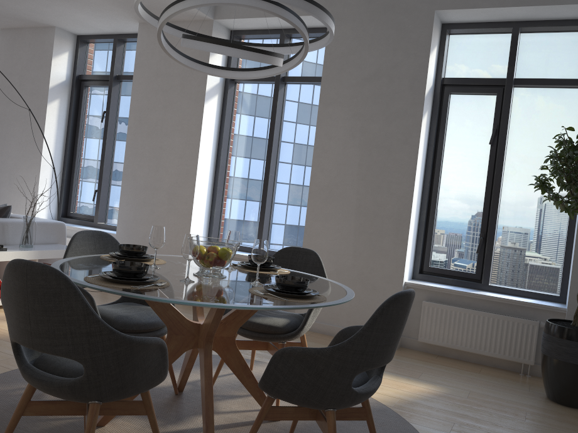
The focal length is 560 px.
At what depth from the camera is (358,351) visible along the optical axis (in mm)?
2149

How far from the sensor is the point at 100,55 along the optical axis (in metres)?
7.09

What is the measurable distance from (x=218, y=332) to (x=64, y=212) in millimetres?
5037

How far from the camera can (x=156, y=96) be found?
611 cm

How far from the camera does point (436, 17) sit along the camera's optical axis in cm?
492

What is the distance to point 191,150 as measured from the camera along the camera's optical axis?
5.90m

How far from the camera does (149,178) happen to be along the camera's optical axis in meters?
6.13

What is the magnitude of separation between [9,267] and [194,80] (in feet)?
13.9

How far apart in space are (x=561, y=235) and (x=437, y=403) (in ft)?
6.89

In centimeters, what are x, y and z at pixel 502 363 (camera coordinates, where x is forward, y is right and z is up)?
(468, 179, -123)

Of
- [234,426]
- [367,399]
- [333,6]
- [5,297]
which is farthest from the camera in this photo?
[333,6]

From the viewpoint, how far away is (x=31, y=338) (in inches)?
77.9

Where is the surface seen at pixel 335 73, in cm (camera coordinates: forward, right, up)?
(522, 43, 135)

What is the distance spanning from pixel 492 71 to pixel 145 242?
12.9 ft

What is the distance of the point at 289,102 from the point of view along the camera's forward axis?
19.5ft

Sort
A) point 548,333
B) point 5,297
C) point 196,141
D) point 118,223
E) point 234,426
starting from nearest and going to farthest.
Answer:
point 5,297
point 234,426
point 548,333
point 196,141
point 118,223

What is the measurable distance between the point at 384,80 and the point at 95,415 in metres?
3.90

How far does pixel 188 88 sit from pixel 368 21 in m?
2.03

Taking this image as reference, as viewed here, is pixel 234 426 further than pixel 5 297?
Yes

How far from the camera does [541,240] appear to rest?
4869 mm

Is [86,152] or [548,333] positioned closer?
[548,333]

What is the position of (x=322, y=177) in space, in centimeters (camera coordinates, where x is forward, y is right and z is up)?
(526, 32, 37)

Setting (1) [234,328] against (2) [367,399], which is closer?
(2) [367,399]
